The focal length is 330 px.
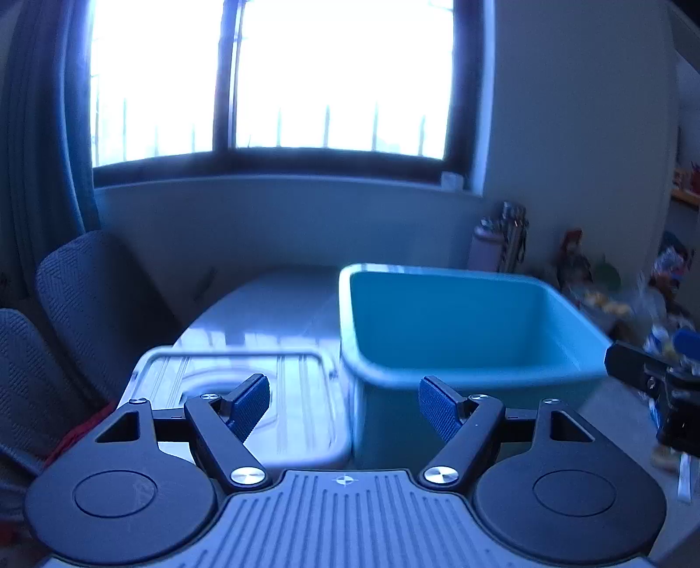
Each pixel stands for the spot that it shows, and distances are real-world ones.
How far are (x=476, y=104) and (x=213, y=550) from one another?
1.001m

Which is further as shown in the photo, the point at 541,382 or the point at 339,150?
the point at 339,150

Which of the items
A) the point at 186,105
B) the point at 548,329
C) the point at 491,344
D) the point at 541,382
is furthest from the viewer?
the point at 186,105

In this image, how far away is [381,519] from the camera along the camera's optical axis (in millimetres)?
48

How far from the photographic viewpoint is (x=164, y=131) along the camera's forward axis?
0.861m

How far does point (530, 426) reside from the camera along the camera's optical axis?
8.4 centimetres

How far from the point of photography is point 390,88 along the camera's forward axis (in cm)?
81.7

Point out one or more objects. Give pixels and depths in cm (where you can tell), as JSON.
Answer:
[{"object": "blue plastic bin", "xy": [459, 323], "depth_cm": 44.8}, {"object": "clear flat lid", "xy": [304, 408]}]

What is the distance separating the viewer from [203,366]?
1.519ft

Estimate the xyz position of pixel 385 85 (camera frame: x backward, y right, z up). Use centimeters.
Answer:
(-81.3, 11.9, 64.1)

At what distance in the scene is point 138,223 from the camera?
819mm

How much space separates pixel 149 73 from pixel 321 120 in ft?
2.101

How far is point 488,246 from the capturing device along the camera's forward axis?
72.7 cm

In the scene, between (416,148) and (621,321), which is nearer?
(621,321)

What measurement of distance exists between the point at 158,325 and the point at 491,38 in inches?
49.37

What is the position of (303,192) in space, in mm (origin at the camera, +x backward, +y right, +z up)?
(-794, -106, 279)

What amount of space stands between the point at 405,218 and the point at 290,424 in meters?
0.614

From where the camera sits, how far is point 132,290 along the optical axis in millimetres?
813
